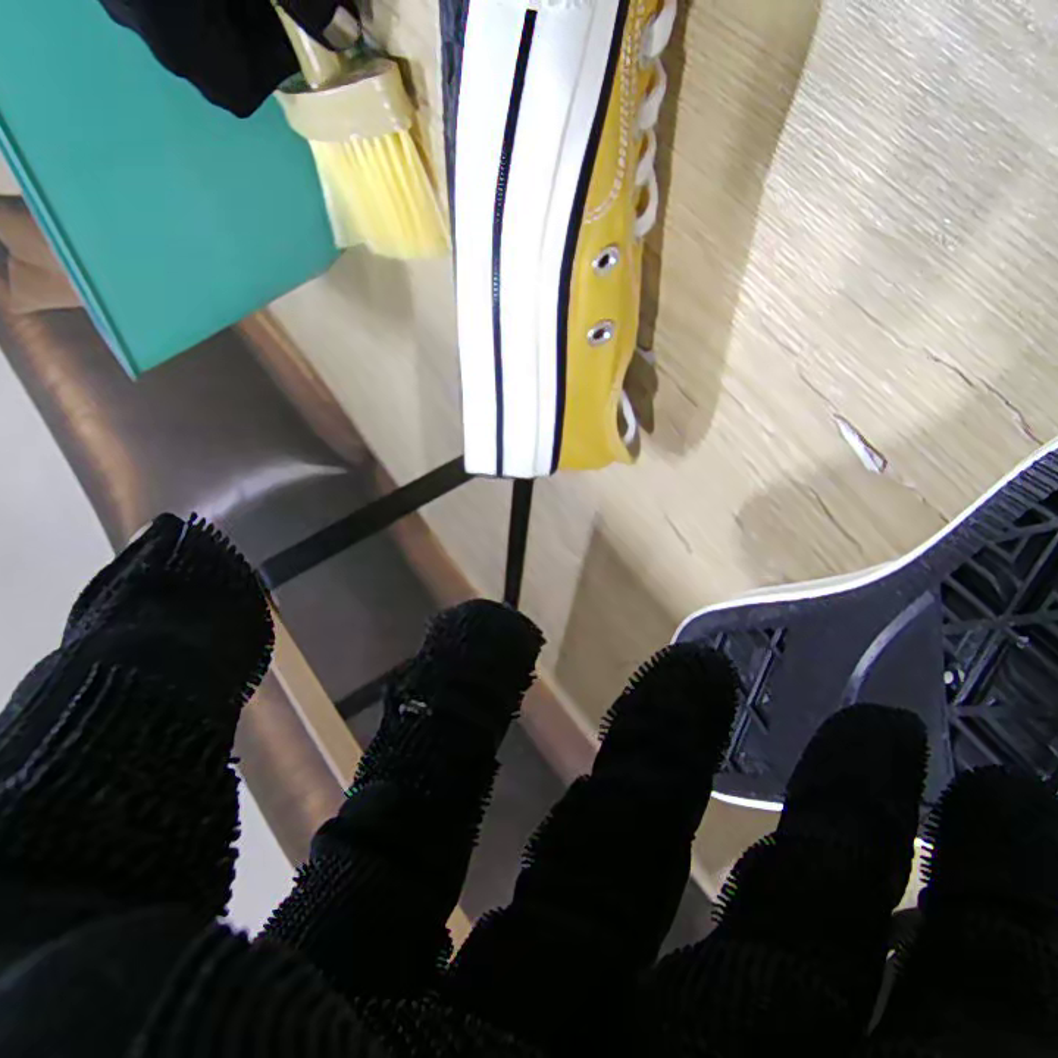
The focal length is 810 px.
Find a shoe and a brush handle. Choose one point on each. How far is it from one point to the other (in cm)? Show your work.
Shoe: pixel (556, 83), depth ≈ 17.8 cm
Brush handle: pixel (321, 63), depth ≈ 31.5 cm
Gap in the image plane ≈ 11.9 cm
Depth gap = 31.5 − 17.8 = 13.7 cm
Total distance = √(gap in the image plane² + depth gap²) = √(11.9² + 13.7²) = 18.1 cm
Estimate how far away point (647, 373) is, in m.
0.289
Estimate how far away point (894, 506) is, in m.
0.221
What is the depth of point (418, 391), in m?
0.500
